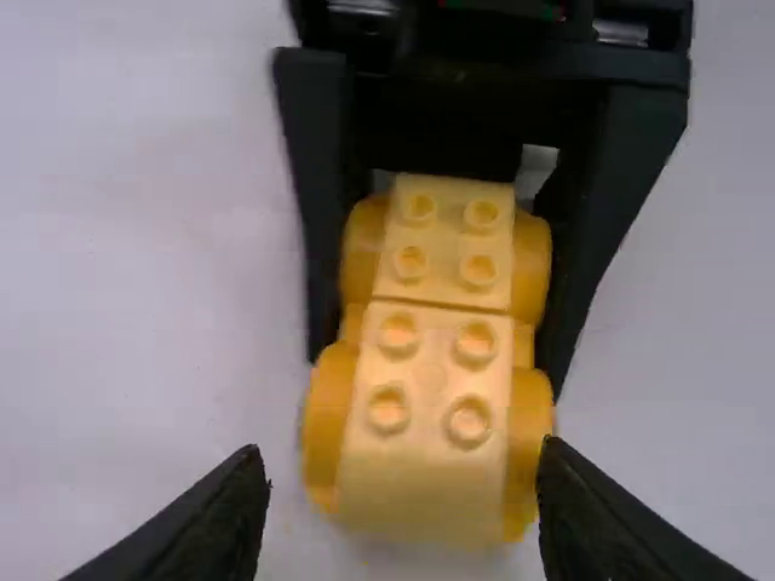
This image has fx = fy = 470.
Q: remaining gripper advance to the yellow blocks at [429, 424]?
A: 1.1 centimeters
